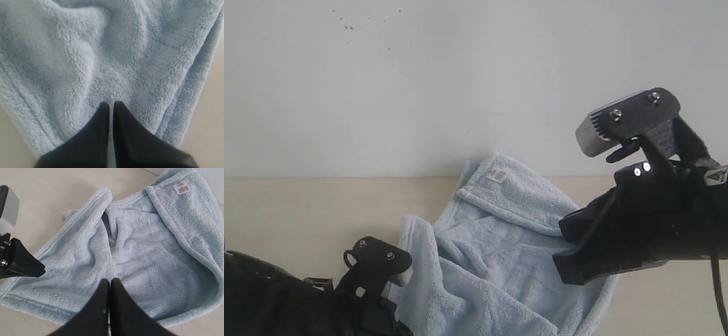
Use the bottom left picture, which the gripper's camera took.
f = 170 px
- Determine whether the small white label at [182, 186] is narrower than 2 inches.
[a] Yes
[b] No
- a
